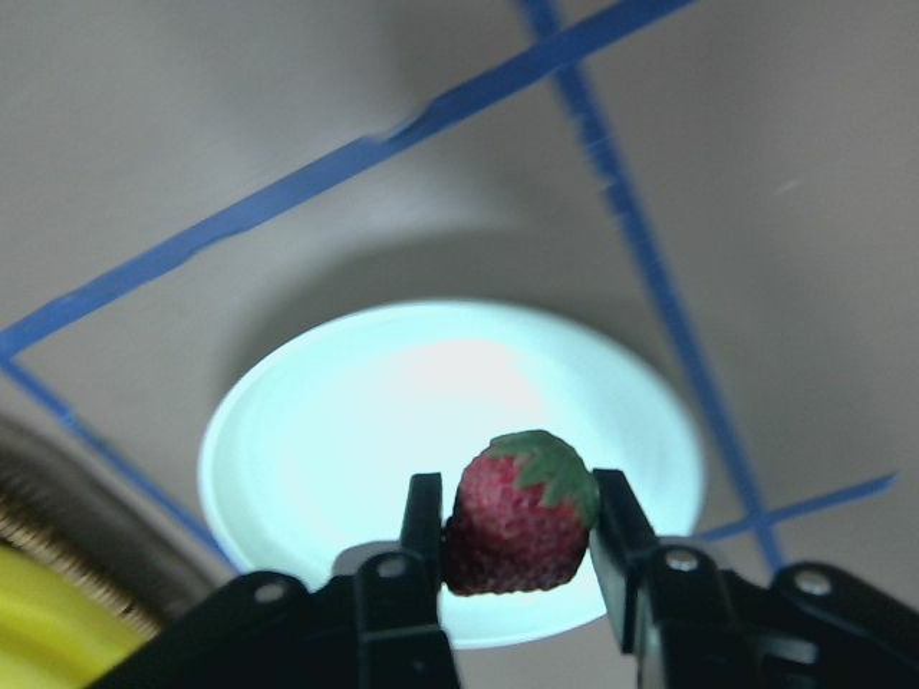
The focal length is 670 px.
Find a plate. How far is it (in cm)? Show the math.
Location: (388, 394)
Edge pixels: (199, 470), (676, 398)
Span in the image = √((676 - 199)² + (470 - 398)²) = 482 px
True span ≈ 17.8 cm
Depth = focal length · true span / span in the image = 670 · 17.8 / 482 = 24.7 cm
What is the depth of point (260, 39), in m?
0.190
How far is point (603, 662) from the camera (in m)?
0.386
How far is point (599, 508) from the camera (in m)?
0.139
